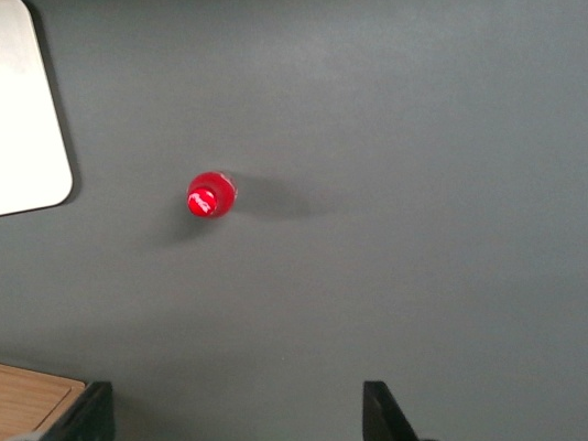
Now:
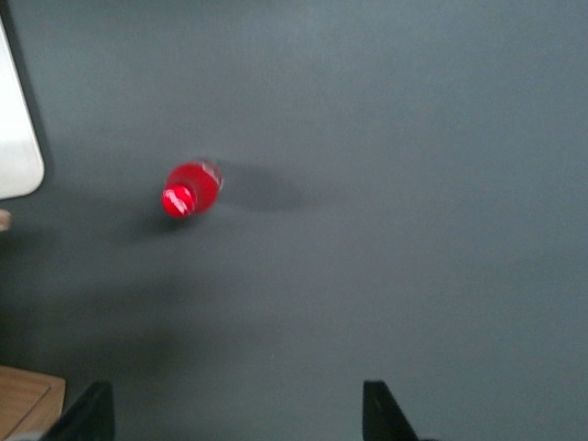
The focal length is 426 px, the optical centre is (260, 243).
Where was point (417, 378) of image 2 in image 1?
[421, 378]
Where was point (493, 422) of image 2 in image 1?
[495, 421]
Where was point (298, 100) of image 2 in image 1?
[306, 118]
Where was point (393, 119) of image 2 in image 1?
[392, 134]
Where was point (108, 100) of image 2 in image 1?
[133, 119]
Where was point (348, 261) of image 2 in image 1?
[353, 266]
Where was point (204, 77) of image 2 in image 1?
[220, 98]
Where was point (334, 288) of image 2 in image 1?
[340, 291]
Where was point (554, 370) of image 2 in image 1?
[550, 369]
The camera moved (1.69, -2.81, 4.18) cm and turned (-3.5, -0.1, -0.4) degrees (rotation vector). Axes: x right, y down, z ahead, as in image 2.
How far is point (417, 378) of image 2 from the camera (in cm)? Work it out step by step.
Same point in image 1: (421, 378)
Lens distortion: small
With the camera's turn undone = (421, 378) rotated by (3.5, 0.1, 0.4) degrees = (418, 351)
Shift in y = 351 - 378 = -27 px
Pixels from centre = 351 - 243 = 108 px
Depth = (focal length × move down - pixels from centre × move ahead) / shift = (426 × (-2.81) - 108 × 4.18) / (-27) = (-1197.06 - 451.44) / (-27) = -1648.5 / (-27) = 61.1 cm
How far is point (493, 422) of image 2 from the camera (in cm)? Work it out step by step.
Same point in image 1: (495, 421)
Lens distortion: small
With the camera's turn undone = (495, 421) rotated by (3.5, 0.1, 0.4) degrees = (489, 393)
Shift in y = 393 - 422 = -29 px
Pixels from centre = 393 - 243 = 150 px
Depth = (focal length × move down - pixels from centre × move ahead) / shift = (426 × (-2.81) - 150 × 4.18) / (-29) = (-1197.06 - 627) / (-29) = -1824.06 / (-29) = 62.9 cm
